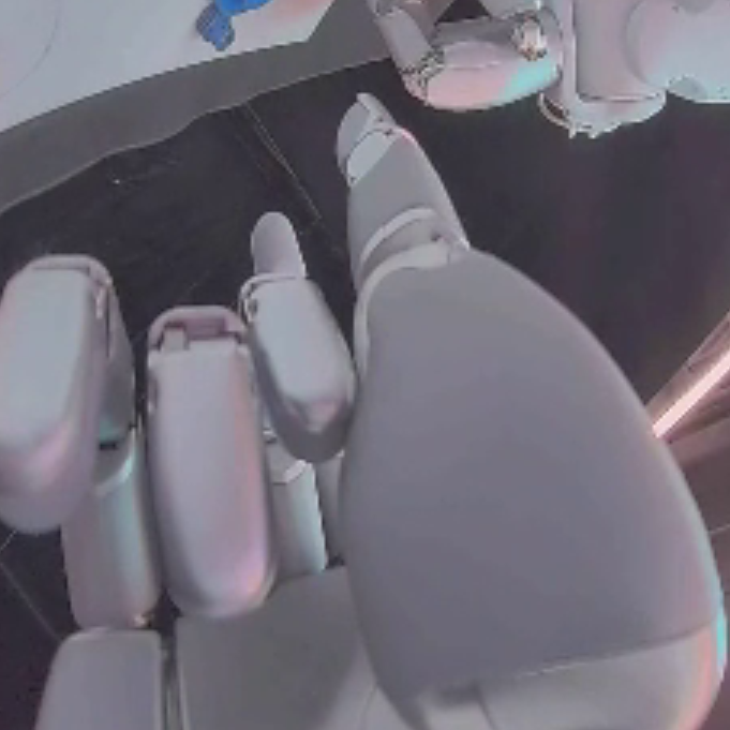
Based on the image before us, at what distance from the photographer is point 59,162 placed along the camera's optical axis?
23.5cm

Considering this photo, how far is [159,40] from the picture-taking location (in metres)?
0.22

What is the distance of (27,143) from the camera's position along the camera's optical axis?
195mm

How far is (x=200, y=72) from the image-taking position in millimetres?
292

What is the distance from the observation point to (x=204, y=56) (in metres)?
0.27

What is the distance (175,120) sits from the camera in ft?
1.04

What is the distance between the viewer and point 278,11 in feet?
0.98

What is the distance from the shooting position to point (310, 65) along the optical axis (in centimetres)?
44.6

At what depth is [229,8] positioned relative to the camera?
223mm

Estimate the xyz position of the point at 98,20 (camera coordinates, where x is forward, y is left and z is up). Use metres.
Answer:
(0.171, 0.141, 0.136)
